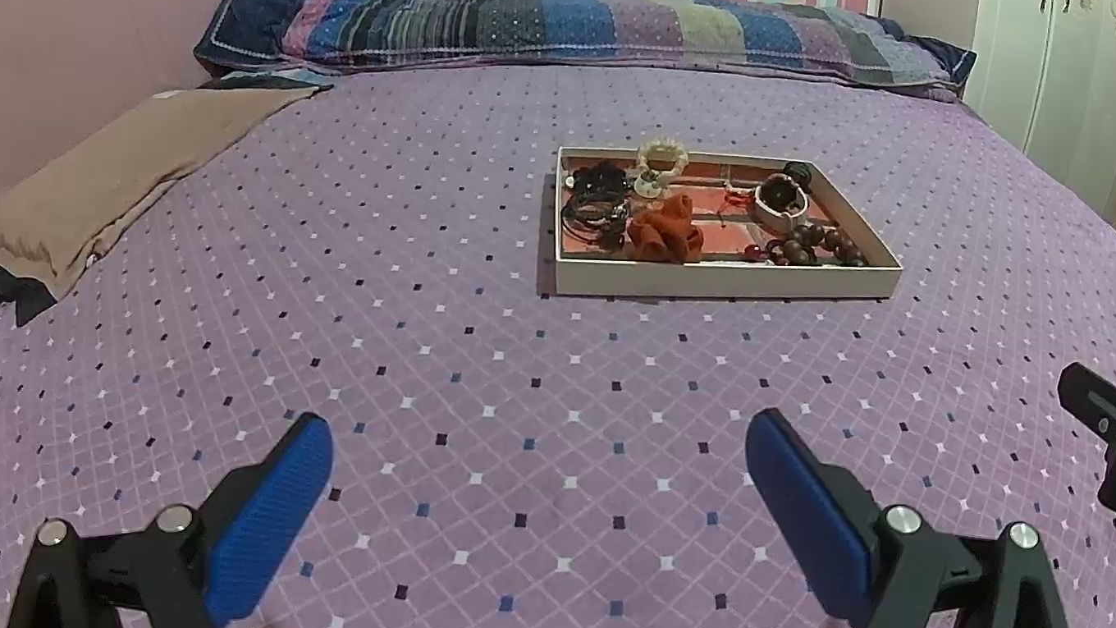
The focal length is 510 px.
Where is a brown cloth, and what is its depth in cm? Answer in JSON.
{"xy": [665, 235], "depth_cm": 39.0}
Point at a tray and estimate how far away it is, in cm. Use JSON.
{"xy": [583, 272], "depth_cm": 40.6}
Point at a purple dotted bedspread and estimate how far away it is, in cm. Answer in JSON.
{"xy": [541, 579], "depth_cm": 21.9}
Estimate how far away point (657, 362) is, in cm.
34.9
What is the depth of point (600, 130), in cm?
73.4
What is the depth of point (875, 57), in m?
1.114
